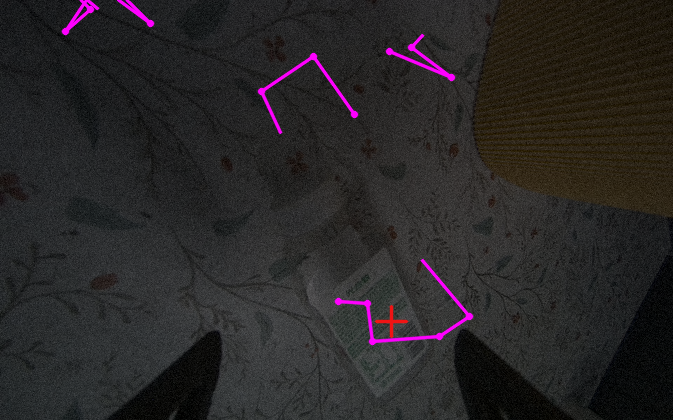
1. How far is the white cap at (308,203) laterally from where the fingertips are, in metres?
left by 0.013
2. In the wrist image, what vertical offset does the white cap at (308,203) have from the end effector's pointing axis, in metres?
up by 0.038
